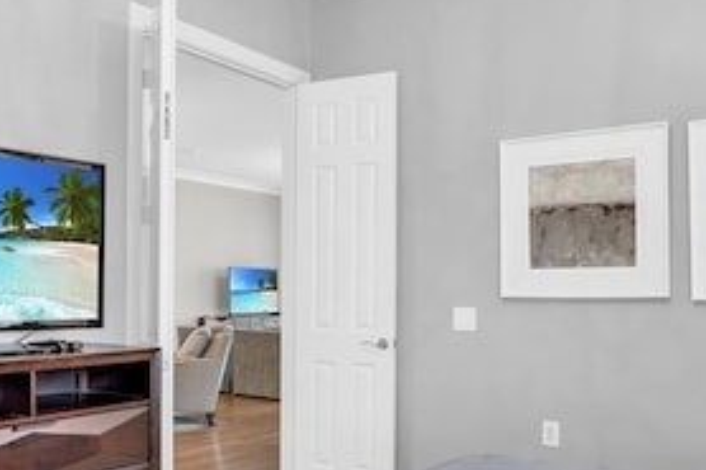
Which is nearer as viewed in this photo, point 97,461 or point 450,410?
point 97,461

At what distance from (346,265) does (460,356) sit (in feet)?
2.49

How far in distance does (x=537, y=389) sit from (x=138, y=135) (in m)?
2.15

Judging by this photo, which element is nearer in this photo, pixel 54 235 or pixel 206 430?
pixel 54 235

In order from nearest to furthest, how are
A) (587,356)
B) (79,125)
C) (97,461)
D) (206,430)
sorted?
(97,461), (79,125), (587,356), (206,430)

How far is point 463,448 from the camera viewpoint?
153 inches

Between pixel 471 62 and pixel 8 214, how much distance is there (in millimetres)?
2421

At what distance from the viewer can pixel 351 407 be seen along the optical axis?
13.4 feet

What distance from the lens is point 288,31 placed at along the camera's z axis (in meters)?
4.37

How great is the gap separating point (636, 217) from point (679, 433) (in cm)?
94

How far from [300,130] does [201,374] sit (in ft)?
9.52

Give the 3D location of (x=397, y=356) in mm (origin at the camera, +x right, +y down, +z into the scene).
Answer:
(222, 642, 4110)

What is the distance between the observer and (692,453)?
11.2ft

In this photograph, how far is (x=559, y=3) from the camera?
12.6ft

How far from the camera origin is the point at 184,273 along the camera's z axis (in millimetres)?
9817

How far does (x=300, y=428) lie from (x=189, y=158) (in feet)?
17.5

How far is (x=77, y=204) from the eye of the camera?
2749 millimetres

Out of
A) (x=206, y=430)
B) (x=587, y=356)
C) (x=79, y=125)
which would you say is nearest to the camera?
(x=79, y=125)

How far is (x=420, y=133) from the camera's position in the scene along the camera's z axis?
417 centimetres

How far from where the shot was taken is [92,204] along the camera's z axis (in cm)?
280

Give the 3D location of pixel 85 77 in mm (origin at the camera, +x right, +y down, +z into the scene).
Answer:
(-1075, -623, 3126)

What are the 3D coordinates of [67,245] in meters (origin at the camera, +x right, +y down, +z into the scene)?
(-1.01, 0.04, 2.71)
